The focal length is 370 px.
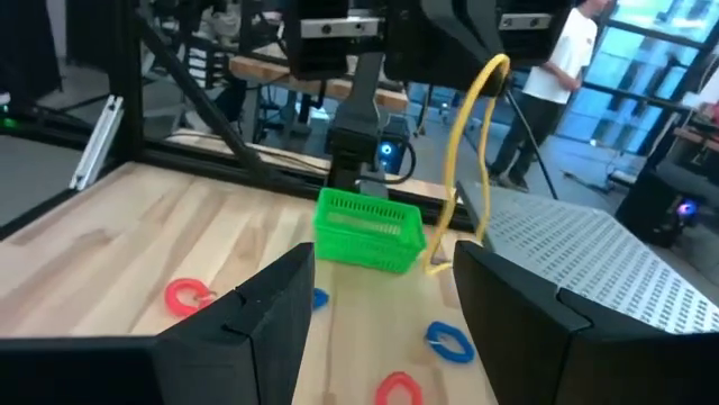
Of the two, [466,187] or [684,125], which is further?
[684,125]

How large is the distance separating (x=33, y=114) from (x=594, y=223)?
89.2cm

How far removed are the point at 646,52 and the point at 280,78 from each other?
4283 mm

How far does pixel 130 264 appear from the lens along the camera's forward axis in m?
0.411

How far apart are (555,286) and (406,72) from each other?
0.588 feet

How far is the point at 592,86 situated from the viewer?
4.230 metres

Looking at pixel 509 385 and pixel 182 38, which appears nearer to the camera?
pixel 509 385

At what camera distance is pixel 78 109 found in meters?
2.682

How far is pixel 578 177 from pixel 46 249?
4330 millimetres

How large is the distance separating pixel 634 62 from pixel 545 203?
185.39 inches

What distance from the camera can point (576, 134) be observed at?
447.4 centimetres

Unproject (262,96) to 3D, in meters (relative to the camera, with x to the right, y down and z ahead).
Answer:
(-0.453, -0.496, 1.748)

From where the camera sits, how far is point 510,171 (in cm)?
347.0

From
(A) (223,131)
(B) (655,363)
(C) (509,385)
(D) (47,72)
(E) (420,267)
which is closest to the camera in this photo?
(B) (655,363)

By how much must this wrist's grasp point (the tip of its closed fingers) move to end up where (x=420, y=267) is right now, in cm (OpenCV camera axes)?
(8.2, 7.8, 42.1)

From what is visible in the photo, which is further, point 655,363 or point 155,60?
point 155,60

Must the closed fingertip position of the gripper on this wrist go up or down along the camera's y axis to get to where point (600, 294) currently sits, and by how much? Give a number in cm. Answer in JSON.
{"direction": "down", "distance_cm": 6.5}

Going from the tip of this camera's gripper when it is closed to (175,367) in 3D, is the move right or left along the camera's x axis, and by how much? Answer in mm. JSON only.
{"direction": "left", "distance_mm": 30}

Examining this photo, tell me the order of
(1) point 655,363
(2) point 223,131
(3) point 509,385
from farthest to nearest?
(2) point 223,131, (3) point 509,385, (1) point 655,363

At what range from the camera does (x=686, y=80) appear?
141.08 inches

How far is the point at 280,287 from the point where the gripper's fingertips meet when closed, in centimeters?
4.3

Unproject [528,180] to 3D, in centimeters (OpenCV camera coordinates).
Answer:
(160.5, -18.3, 341.3)

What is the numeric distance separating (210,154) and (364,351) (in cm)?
44.9

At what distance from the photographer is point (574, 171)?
12.885ft

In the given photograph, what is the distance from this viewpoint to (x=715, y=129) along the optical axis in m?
2.832

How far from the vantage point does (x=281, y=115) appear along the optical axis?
273.8 cm

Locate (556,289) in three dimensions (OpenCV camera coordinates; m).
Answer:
(0.040, 0.018, 0.073)
